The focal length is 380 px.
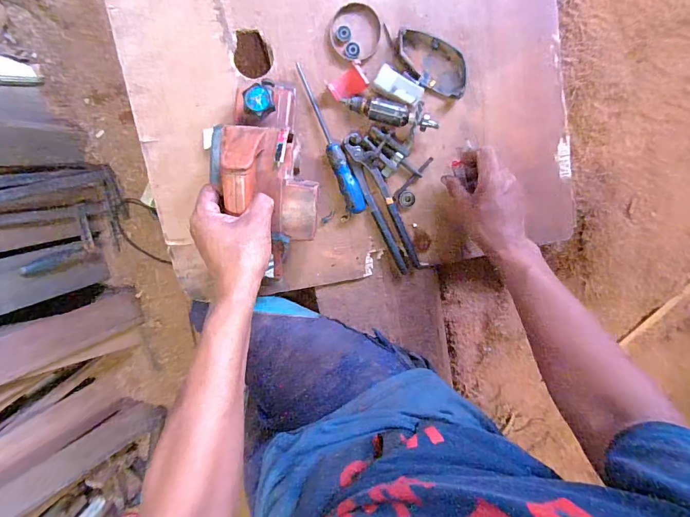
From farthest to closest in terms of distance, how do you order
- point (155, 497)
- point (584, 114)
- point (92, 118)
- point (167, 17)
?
point (92, 118)
point (584, 114)
point (167, 17)
point (155, 497)

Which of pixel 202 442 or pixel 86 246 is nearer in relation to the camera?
pixel 202 442

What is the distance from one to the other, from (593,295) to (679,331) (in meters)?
0.24

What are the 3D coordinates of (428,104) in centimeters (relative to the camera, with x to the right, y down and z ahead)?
(12.1, -22.5, 55.6)

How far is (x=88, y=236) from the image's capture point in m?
1.26

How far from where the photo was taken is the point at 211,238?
1.292ft

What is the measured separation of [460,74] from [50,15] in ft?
4.28

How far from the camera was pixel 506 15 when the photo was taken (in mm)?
565

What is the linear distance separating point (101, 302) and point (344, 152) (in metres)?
1.18

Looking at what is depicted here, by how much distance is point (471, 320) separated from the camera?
72.0 centimetres

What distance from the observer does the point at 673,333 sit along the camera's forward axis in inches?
30.23

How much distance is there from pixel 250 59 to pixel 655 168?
68.9 centimetres

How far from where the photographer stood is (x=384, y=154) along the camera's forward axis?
0.55 m

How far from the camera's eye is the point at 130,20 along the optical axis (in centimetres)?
52.4

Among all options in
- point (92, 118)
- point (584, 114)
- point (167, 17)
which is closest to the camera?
point (167, 17)

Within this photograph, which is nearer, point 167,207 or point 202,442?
point 202,442

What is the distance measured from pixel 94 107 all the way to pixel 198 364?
1232 mm

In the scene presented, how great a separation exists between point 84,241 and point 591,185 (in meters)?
1.42

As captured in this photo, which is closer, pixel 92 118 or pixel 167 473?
pixel 167 473

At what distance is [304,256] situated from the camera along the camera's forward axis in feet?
1.95

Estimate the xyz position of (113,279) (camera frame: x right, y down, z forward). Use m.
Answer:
(-0.810, 0.075, 1.336)

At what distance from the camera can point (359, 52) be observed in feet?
1.79

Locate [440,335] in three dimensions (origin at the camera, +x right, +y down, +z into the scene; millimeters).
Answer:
(160, 129, 641)
